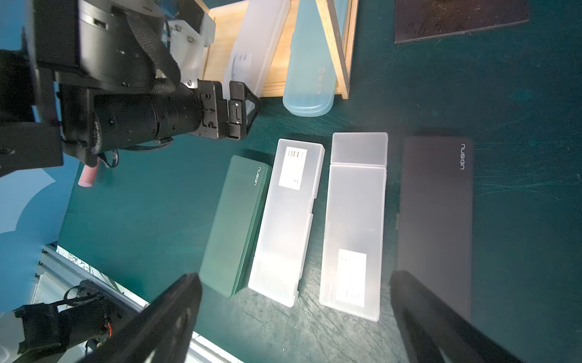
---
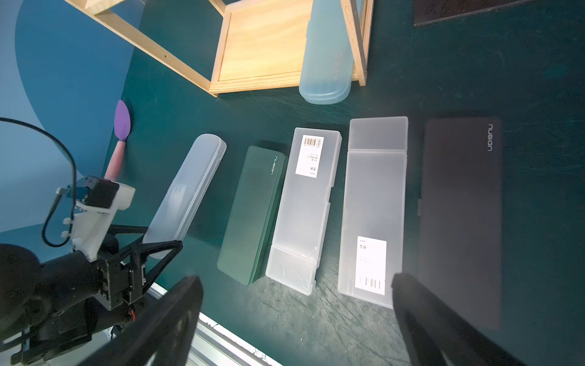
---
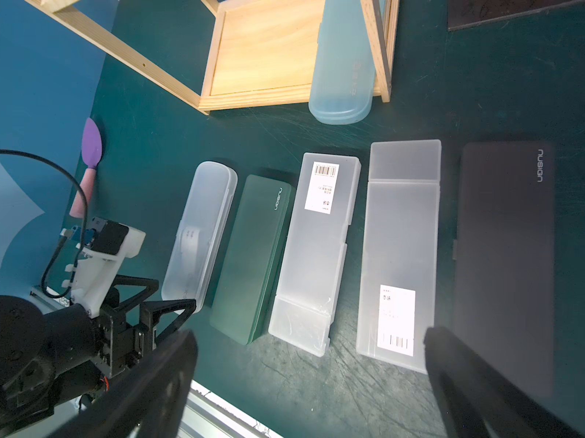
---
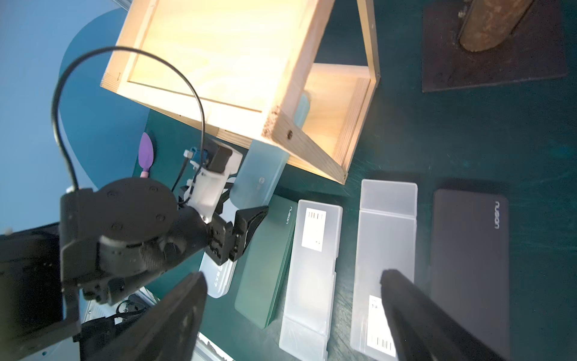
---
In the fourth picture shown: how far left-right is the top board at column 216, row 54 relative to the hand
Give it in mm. 72 mm to the left, approximately.
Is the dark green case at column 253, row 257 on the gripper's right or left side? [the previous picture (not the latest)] My answer: left.
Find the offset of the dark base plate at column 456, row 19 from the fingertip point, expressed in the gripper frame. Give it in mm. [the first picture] The move is 220 mm to the right, 140 mm up and 269 mm forward.
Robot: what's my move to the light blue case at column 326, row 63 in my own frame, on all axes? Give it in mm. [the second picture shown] 47 mm to the right, 91 mm up and 270 mm forward to reach the light blue case at column 326, row 63.
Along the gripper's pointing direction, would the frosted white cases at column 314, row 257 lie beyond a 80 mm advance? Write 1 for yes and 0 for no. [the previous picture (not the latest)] 1
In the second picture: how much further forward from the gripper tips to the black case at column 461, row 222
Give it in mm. Around 115 mm forward.
